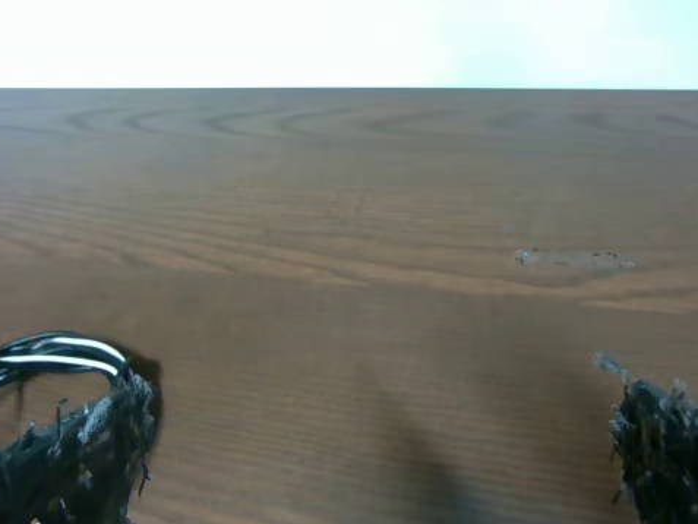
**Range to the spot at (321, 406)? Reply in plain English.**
It's 26.9 centimetres away.

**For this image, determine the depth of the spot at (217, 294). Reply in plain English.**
34.6 centimetres.

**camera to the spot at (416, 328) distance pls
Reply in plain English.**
Roughly 30.2 centimetres from the viewpoint.

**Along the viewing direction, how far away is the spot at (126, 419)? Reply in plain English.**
It's about 9.2 centimetres away.

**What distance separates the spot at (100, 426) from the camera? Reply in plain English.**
Maybe 8.5 centimetres.

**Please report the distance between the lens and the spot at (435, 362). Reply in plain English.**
I'd say 28.2 centimetres.

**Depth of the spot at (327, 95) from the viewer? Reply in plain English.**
It's roughly 59.2 centimetres from the lens.

